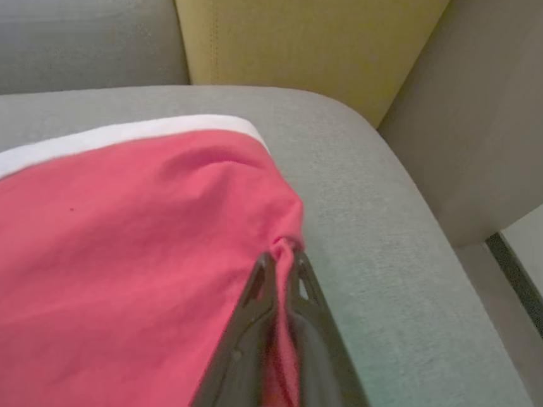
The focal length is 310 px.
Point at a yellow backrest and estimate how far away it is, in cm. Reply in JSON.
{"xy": [303, 34], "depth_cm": 33.0}
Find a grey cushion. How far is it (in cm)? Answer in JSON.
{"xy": [416, 248], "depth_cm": 21.2}
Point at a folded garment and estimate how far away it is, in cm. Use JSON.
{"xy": [81, 248], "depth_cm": 15.5}
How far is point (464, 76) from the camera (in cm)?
39.5
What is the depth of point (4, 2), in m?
0.320
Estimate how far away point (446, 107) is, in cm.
43.1
